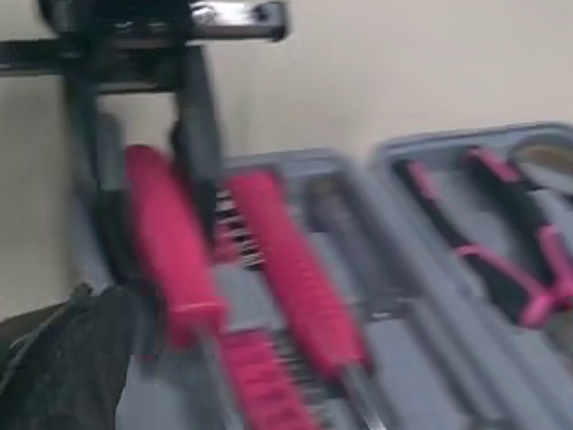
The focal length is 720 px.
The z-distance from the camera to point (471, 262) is twenty-seven centimetres.
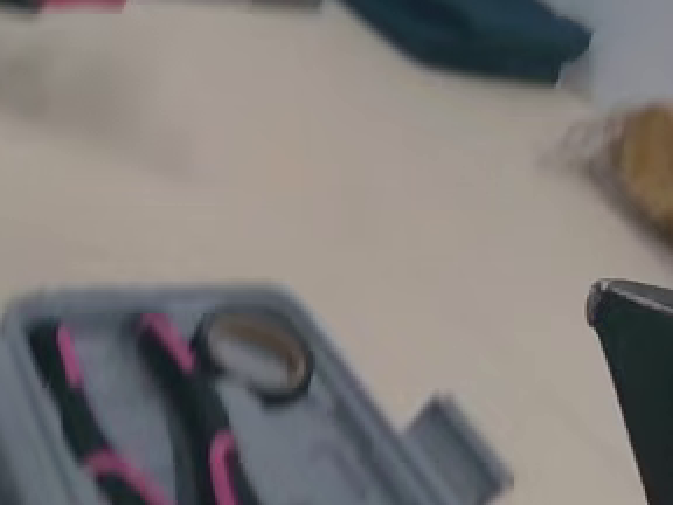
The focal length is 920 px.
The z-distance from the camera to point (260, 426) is thirty-one centimetres.
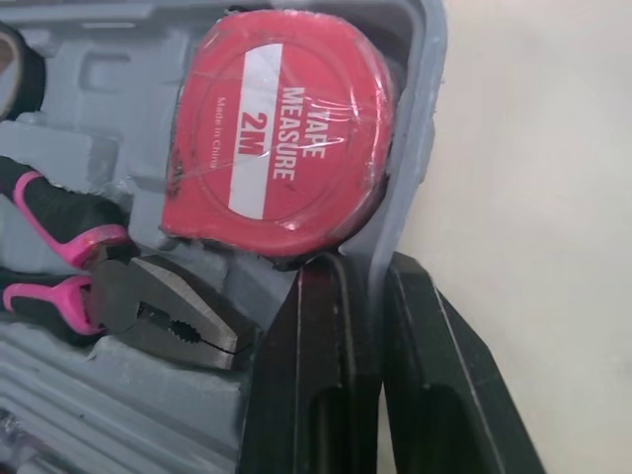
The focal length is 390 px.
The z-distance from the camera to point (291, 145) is nine centimetres.
